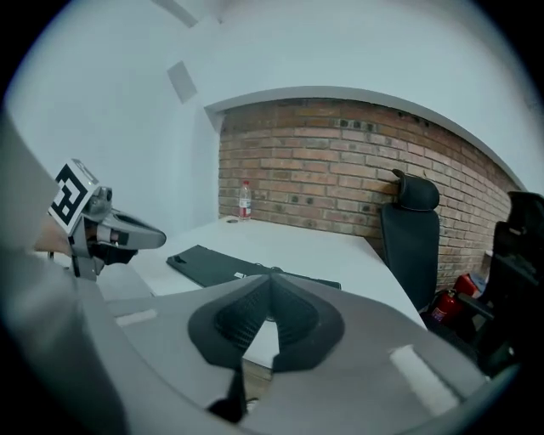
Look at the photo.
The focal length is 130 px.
Of the pair pixel (x=208, y=132) and the keyboard at (x=212, y=265), the one farther out is pixel (x=208, y=132).
When pixel (x=201, y=168) and pixel (x=375, y=146) are compared by distance to the camera, the closer is pixel (x=375, y=146).
In this image, the depth of pixel (x=250, y=201) is roughly 68.7 cm.
Of pixel (x=169, y=290) and pixel (x=351, y=162), the lower depth value goes to pixel (x=169, y=290).
The camera sees pixel (x=235, y=161) at a depth of 73.2 cm.
The estimated distance from the keyboard at (x=212, y=265) to pixel (x=201, y=168) is 59.9 cm.
